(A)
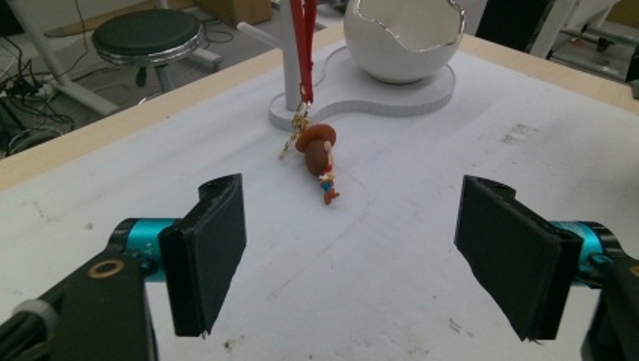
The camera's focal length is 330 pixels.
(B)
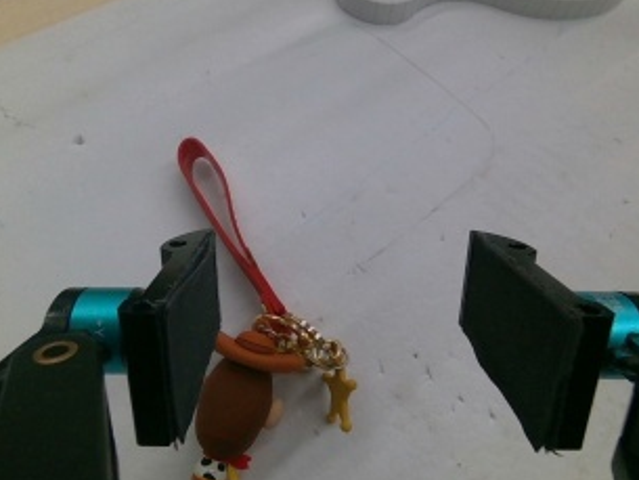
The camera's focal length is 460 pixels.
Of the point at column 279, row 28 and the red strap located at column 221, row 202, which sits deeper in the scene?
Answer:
The point at column 279, row 28 is the more distant one.
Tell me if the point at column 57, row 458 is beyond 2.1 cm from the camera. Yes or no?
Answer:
yes
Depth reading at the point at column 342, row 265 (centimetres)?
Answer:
About 22 cm from the camera.
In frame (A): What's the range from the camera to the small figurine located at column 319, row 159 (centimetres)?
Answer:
29 cm or so.
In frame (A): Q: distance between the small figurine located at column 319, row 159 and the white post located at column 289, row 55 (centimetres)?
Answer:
11 cm or so.
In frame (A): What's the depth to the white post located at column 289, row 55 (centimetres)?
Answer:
31 cm from the camera.
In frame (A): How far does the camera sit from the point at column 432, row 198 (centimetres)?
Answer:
About 29 cm from the camera.
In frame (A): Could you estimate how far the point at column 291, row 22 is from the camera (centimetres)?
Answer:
About 29 cm from the camera.
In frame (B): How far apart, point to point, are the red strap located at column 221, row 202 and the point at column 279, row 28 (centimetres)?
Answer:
The distance is about 14 cm.
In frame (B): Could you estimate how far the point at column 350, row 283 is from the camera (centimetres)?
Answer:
That's 22 cm.
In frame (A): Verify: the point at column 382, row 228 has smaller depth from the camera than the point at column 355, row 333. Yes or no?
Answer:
no
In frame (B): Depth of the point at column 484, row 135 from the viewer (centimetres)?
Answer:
The point at column 484, row 135 sits about 27 cm away.
